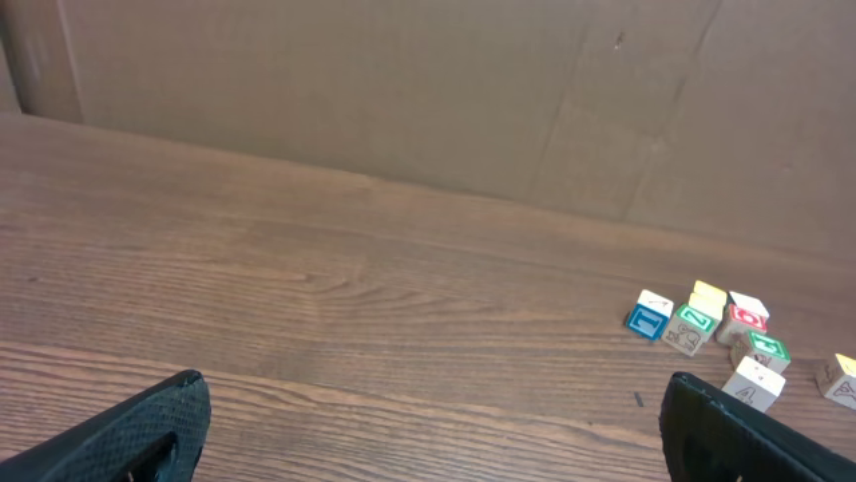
Input: Sharing only one half of the picture, right or left, which half would mostly show the pale yellow block located at 702,288?
Output: right
Input: If the gripper moves right in the camera's view, relative to the pale yellow block located at 702,288 is it heading toward it or away from it?
Output: toward it
